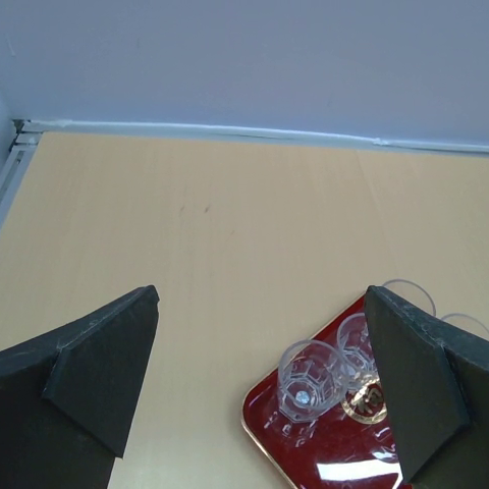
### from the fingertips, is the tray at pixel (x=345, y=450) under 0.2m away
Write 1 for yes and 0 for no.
0

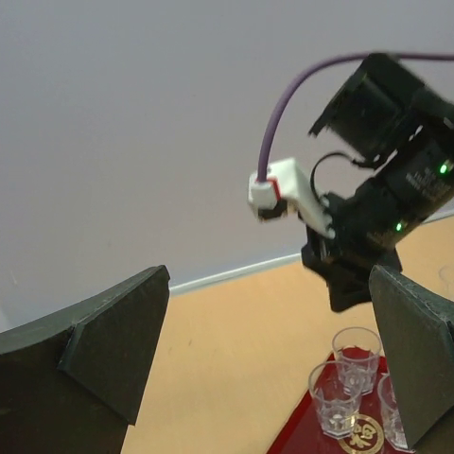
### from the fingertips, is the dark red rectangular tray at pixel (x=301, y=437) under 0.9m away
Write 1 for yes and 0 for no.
1

